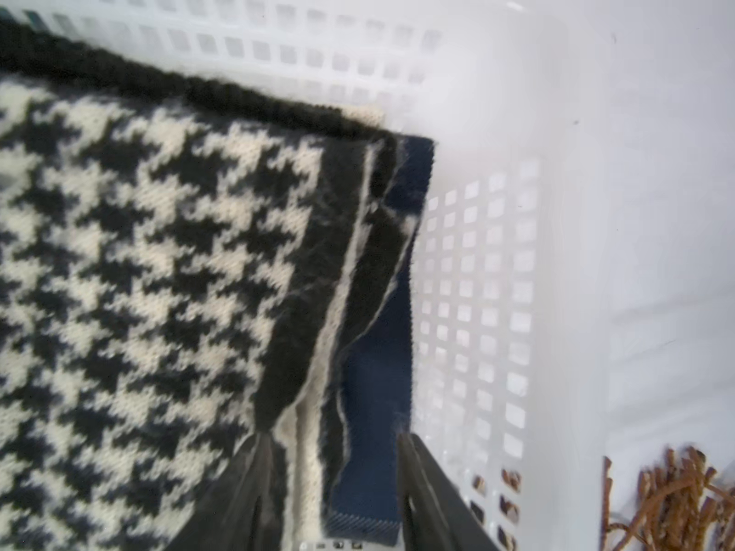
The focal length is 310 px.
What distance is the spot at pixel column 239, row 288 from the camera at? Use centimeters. Its depth is about 12.4cm.
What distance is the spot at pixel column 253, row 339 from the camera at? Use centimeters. Its depth is about 13.1cm.
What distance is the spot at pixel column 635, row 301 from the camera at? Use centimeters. Its depth is about 23.3cm.
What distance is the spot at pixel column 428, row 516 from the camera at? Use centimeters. Its depth is about 7.0cm.
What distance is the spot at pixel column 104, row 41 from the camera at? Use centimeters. Its depth is about 11.5cm.
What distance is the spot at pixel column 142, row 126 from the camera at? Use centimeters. Its depth is about 10.6cm.
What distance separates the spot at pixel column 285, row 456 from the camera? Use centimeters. The depth is 14.5cm.
